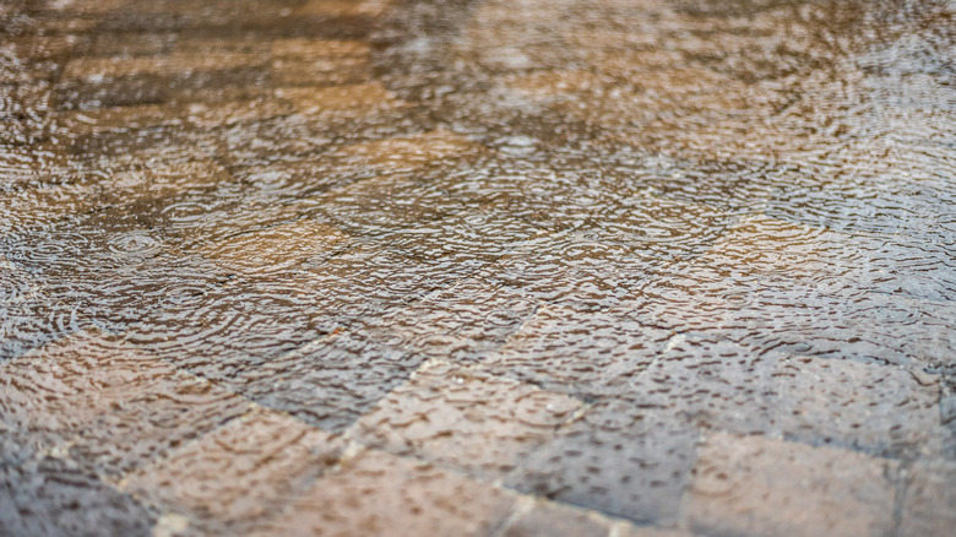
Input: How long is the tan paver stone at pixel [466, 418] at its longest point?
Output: 0.190m
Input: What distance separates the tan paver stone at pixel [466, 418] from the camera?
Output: 1.032m
